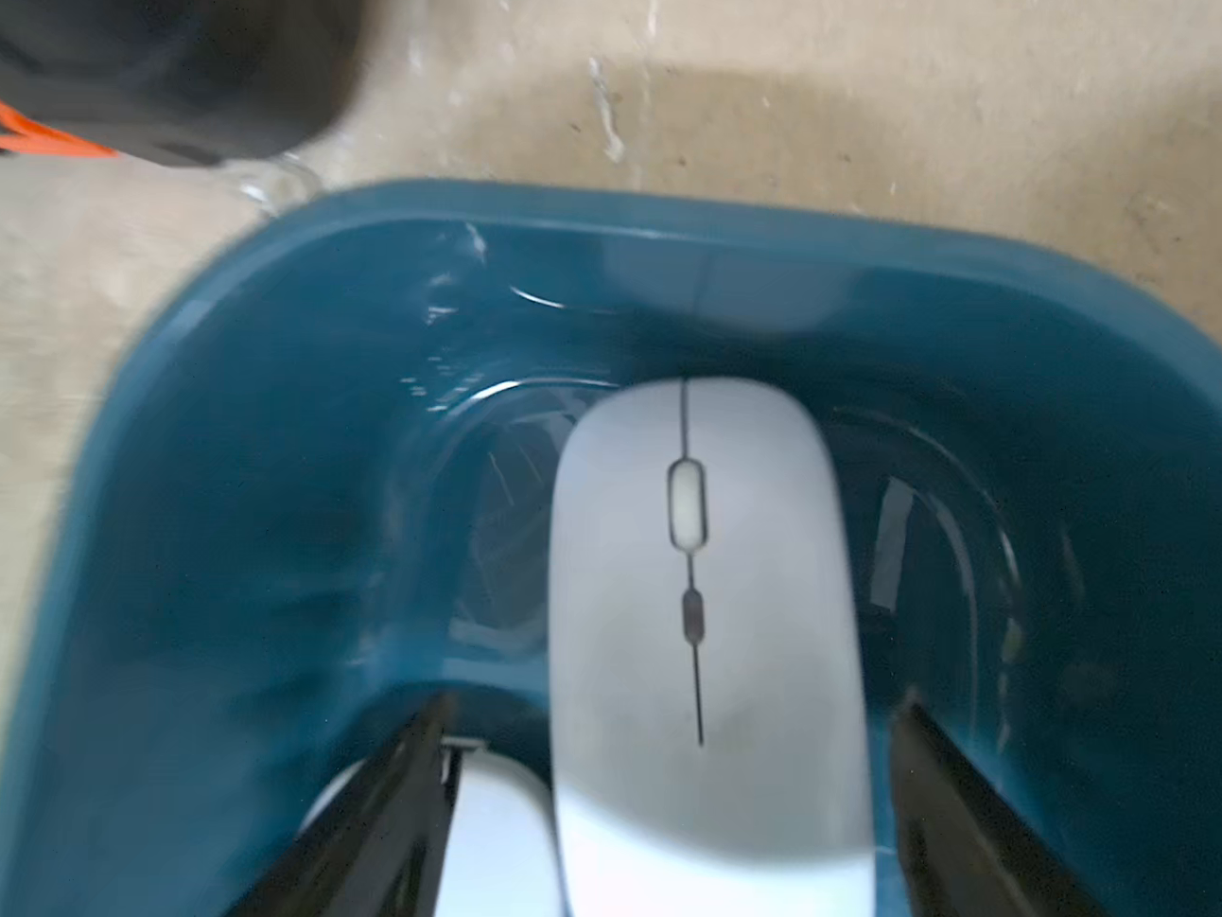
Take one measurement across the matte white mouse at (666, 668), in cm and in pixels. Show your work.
Actual span ≈ 5.1 cm
Endpoints: (550, 673), (859, 661)
Span in pixels = √((859 - 550)² + (673 - 661)²) = 309 px
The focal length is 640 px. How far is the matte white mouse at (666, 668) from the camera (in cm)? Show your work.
Depth = focal length × actual span / span in pixels = 640 × 5.1 / 309 = 10.6 cm
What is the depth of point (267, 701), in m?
0.123
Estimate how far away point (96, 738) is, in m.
0.093
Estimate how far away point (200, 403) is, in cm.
9.7
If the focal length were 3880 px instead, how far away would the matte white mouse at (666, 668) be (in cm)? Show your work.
Depth = focal length × actual span / span in pixels = 3880 × 5.1 / 309 = 64.0 cm
